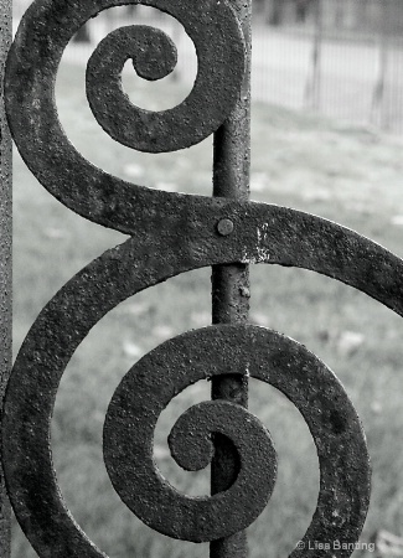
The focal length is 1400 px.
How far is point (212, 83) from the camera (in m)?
0.789
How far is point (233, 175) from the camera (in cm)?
82.0
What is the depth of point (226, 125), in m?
0.813
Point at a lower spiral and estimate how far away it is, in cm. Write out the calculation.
Position in the image: (238, 429)
Endpoints: (107, 417), (367, 456)
Size in the image = sqrt((367 - 107)^2 + (456 - 417)^2) = 263 px
Physical size: about 15.0 cm
Distance from the camera = focal length * physical size / size in the image = 1400 * 15.0 / 263 = 79.8 cm
